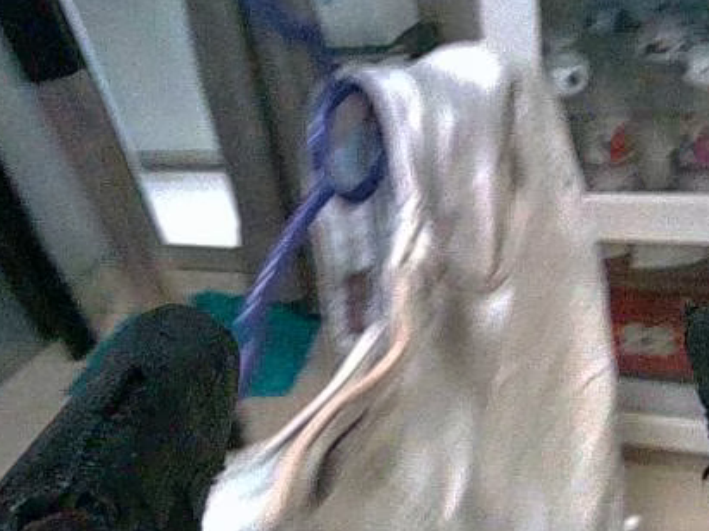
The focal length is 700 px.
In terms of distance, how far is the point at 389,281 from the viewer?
19.1 cm

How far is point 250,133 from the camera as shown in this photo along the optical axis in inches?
44.81

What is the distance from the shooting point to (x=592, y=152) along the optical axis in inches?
30.64

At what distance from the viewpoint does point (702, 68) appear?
2.313ft

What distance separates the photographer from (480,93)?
9.54 inches

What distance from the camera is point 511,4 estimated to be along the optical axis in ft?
2.243

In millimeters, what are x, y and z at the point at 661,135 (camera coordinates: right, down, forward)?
(341, -144, 745)

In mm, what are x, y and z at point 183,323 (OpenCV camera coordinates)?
(-21, 7, 91)

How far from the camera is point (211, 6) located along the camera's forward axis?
1.029m

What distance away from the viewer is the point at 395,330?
0.607 feet

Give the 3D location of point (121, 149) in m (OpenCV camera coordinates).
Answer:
(-0.093, -0.047, 0.290)

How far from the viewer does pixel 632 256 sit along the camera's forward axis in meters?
0.842
